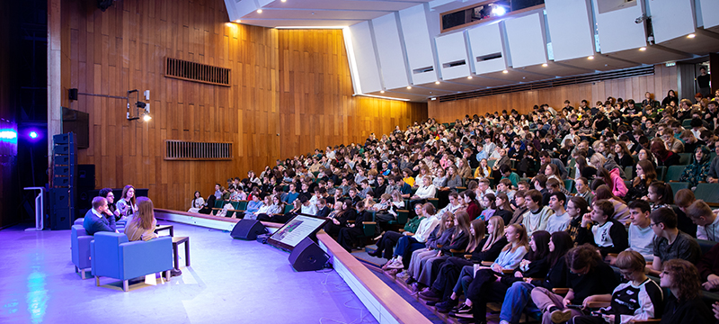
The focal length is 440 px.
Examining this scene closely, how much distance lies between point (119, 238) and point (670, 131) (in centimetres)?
710

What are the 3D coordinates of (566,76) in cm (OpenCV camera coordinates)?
(627, -257, 1328)

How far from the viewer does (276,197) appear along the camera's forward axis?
8.17 m

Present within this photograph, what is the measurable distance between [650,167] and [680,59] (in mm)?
8483

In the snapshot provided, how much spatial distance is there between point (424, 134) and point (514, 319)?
10.5m

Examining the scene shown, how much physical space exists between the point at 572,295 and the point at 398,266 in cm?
222

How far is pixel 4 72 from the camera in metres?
8.95

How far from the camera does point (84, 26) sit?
963 cm

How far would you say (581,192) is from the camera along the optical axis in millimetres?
4719

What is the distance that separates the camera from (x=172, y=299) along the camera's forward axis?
3.91 meters

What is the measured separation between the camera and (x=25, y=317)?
11.2 feet

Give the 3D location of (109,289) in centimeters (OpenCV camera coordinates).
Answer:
(-239, 121, 419)

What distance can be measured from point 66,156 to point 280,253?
5097mm

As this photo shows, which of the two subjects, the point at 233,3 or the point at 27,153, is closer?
the point at 27,153

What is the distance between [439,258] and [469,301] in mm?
741

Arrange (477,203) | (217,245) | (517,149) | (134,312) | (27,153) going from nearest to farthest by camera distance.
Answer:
(134,312)
(477,203)
(217,245)
(517,149)
(27,153)

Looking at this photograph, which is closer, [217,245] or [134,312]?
[134,312]

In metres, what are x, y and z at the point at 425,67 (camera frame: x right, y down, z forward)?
(2.01, -2.85, 13.33)

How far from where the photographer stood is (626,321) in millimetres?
2441

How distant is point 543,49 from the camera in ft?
36.1

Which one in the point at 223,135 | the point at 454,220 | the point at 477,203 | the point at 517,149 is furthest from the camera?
the point at 223,135

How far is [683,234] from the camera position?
2.83 meters

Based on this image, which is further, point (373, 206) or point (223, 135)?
point (223, 135)
